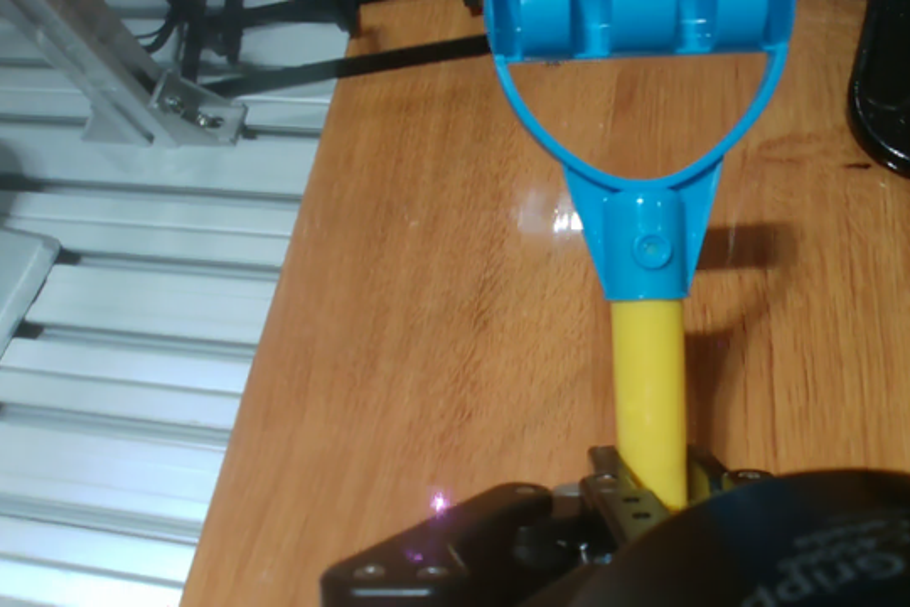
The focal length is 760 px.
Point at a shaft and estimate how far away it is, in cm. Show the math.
Position in the image: (647, 380)
Endpoints: (616, 407), (687, 404)
Span in the image = √((687 - 616)² + (407 - 404)²) = 71 px
Real span ≈ 1.6 cm
Depth = focal length × real span / span in the image = 760 × 1.6 / 71 = 17.1 cm
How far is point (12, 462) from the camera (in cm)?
37.6
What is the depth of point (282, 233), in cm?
41.3
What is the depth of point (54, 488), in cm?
36.8
